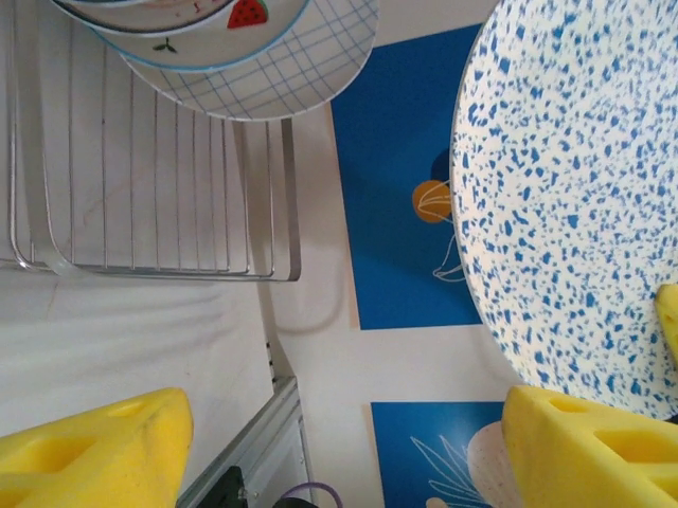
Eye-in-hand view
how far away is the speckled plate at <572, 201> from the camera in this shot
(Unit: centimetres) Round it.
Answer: 22
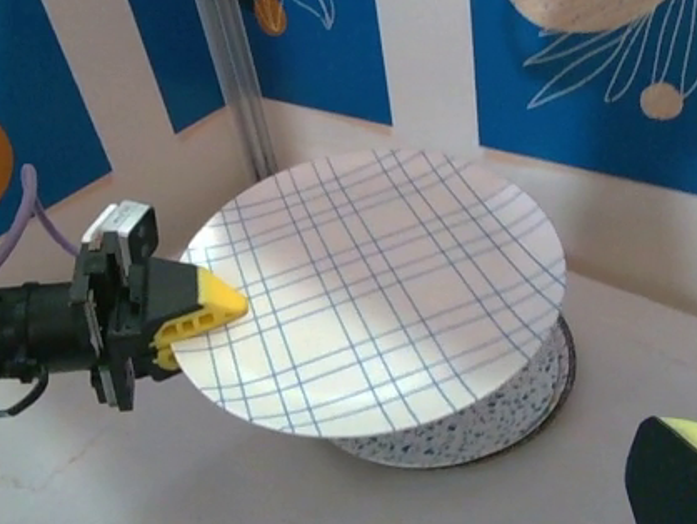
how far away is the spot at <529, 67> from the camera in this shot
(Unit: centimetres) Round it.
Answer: 66
